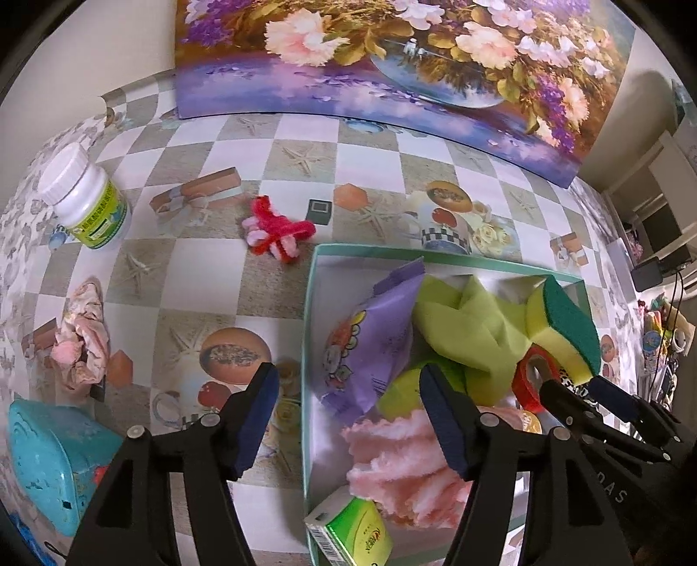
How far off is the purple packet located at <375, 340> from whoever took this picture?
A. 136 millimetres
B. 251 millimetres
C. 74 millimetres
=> A
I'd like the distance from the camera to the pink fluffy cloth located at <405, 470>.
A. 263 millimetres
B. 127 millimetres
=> B
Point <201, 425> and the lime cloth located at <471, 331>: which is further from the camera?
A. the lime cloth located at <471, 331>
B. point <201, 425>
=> A
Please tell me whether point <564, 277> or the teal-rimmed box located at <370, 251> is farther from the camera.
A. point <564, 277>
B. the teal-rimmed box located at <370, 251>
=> A
